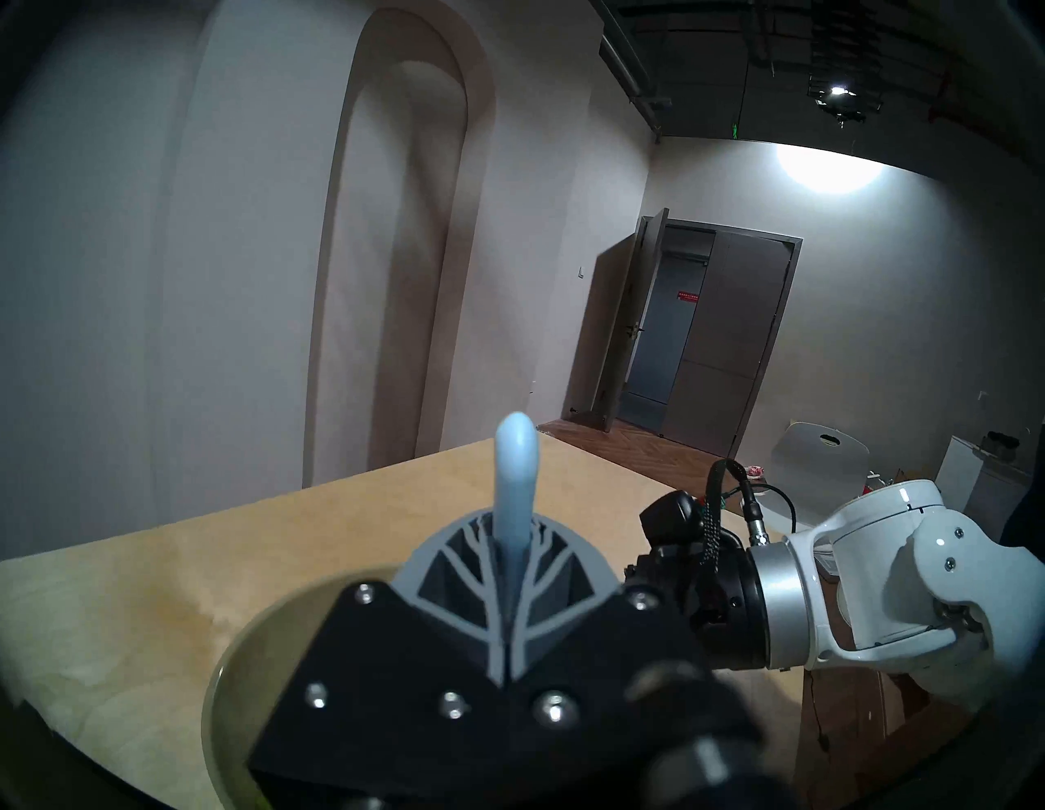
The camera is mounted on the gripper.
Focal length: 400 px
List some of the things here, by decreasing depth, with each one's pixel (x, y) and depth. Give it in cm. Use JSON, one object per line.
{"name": "dark brown door", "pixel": [640, 278], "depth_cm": 399.3}
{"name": "dark brown door", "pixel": [735, 312], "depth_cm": 363.2}
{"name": "ceiling light", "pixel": [820, 171], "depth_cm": 303.2}
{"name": "white plastic chair", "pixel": [821, 468], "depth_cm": 175.8}
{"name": "olive green bowl", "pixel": [249, 678], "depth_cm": 18.3}

